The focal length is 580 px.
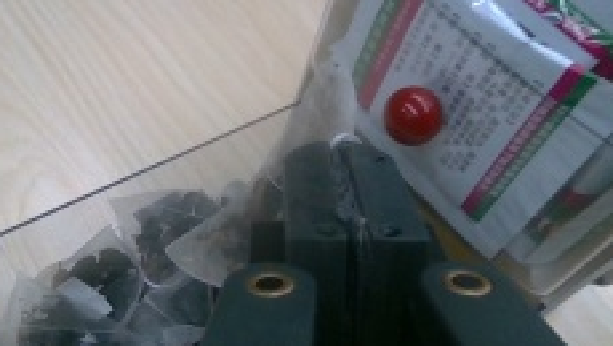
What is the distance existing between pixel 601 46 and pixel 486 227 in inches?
2.39

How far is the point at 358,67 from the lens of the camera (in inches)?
7.63

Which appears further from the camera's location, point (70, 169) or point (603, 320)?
point (603, 320)

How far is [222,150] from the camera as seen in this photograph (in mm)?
229

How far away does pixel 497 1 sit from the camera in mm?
155

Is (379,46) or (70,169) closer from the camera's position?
(379,46)

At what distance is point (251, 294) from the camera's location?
71 millimetres

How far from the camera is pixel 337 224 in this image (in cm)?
8.6

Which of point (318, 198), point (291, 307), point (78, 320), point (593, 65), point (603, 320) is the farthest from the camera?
point (603, 320)

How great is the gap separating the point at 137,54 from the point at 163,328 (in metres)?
0.205

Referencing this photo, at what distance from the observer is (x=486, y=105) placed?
0.160 m

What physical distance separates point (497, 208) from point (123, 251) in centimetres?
14.0

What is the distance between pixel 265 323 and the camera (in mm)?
65

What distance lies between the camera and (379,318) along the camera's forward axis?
8.2 centimetres

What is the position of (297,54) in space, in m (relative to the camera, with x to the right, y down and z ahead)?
(-0.007, -0.083, 0.404)

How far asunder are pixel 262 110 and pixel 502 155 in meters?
0.214

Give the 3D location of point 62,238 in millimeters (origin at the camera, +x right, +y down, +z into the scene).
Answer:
(-88, 24, 206)

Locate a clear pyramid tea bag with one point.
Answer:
(249, 222)
